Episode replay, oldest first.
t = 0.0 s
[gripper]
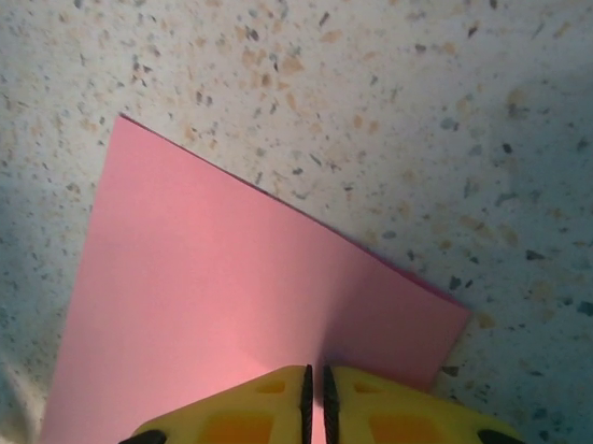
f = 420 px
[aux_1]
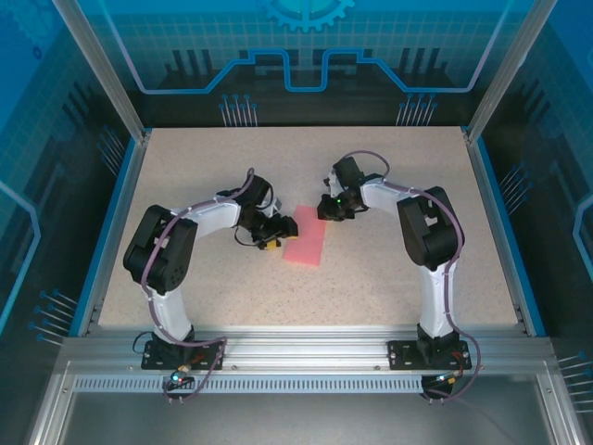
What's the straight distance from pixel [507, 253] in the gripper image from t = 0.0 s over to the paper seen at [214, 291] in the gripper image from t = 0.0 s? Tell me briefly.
Just about 6.8 centimeters.

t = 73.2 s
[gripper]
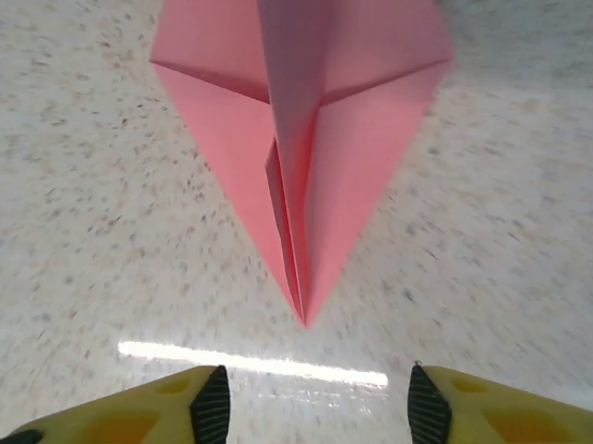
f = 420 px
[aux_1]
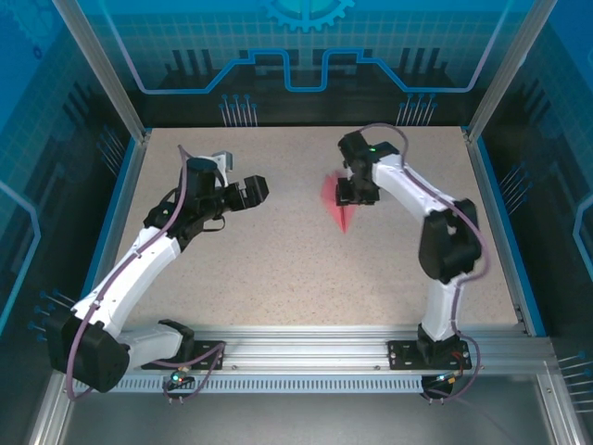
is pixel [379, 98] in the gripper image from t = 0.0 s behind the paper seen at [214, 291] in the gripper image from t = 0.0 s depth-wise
No

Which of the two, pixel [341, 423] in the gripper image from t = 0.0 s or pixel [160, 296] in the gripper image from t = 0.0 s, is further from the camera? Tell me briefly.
Pixel [160, 296] in the gripper image from t = 0.0 s is further away.

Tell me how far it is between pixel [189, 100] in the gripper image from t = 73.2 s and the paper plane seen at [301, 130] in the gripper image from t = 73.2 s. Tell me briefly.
Best guess: 5.3 centimeters.

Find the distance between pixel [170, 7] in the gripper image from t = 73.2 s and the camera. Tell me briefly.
That's 18.3 centimeters.

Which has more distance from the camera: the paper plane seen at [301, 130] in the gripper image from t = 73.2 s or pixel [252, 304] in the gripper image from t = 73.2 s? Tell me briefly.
My answer is pixel [252, 304] in the gripper image from t = 73.2 s.

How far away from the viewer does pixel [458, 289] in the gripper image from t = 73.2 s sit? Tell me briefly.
Pixel [458, 289] in the gripper image from t = 73.2 s sits about 19.5 centimeters away.

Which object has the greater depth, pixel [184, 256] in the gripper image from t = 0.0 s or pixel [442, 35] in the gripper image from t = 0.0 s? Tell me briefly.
Pixel [184, 256] in the gripper image from t = 0.0 s, it's more distant.

